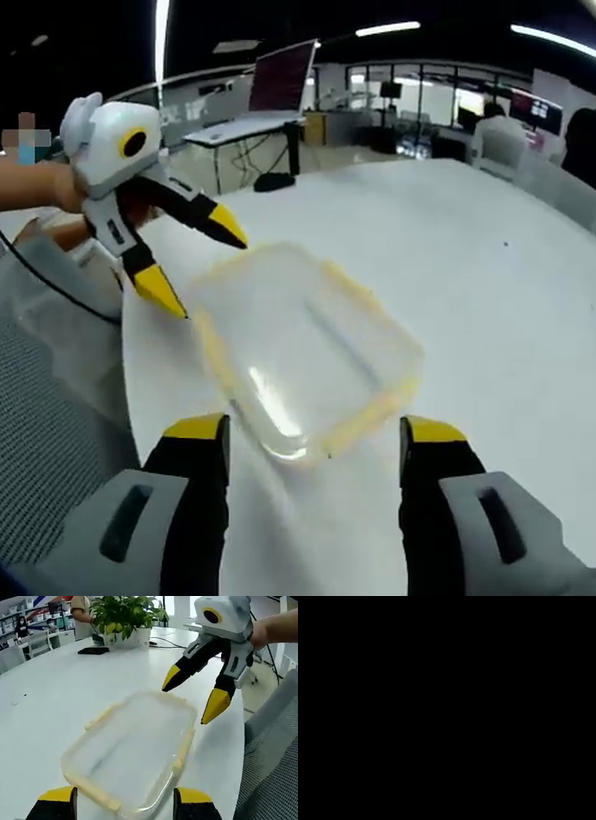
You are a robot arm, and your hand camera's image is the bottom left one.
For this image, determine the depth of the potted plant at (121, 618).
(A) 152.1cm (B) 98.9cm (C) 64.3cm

(C) 64.3cm

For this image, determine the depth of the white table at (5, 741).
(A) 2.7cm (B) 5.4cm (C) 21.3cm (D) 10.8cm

(C) 21.3cm

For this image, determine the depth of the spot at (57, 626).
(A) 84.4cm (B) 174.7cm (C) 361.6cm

(C) 361.6cm

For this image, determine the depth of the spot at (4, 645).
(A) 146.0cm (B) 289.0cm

(B) 289.0cm

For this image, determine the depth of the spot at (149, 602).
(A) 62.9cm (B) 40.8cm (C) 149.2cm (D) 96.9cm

(A) 62.9cm

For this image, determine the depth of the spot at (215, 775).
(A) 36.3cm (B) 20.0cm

(B) 20.0cm

